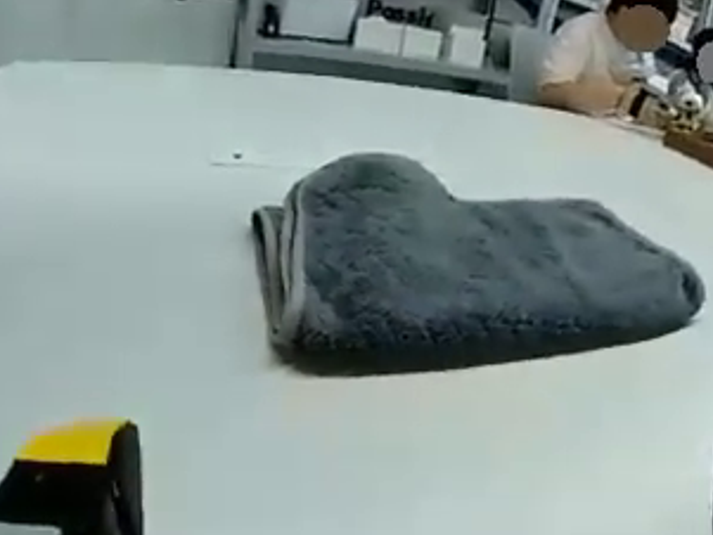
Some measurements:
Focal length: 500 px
From where the picture was taken, the spot at pixel column 302, row 147 is about 58.6 centimetres away.
From where the picture was taken, the spot at pixel column 434, row 218 is about 36.4 centimetres away.
From where the picture was taken, the spot at pixel column 583, row 361 is about 29.7 centimetres away.
